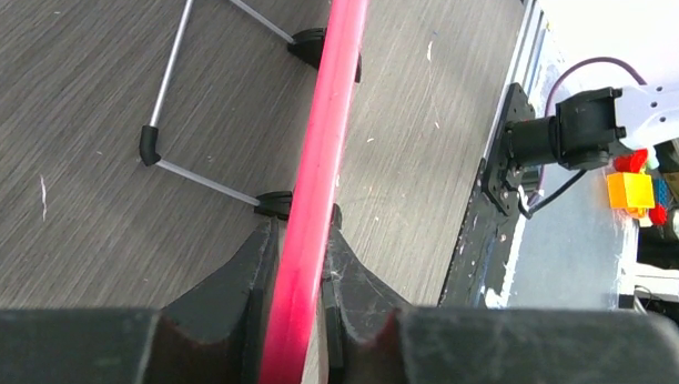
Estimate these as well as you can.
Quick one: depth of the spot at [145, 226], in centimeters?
30.4 centimeters

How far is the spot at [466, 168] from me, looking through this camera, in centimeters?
60.5 centimeters

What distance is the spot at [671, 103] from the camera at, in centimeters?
52.6 centimeters

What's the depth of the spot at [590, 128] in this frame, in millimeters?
579 millimeters

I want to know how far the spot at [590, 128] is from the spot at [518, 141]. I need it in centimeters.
9.3 centimeters

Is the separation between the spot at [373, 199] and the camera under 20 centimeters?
no

